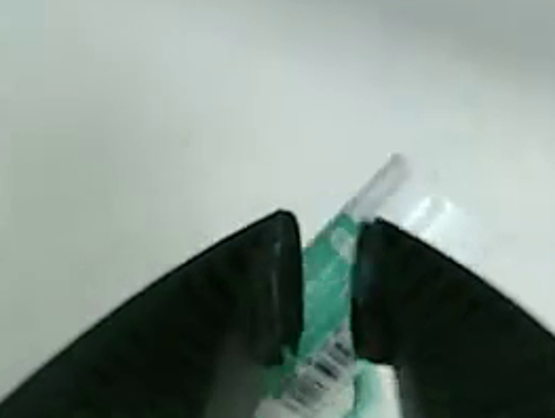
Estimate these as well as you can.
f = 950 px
* **3D distance between pixel (233, 17) and pixel (41, 186):** 4.6 in
* **camera-to-pixel (233, 17) distance:** 17.6 in
* **d(pixel (43, 319), pixel (351, 22)):** 7.3 in
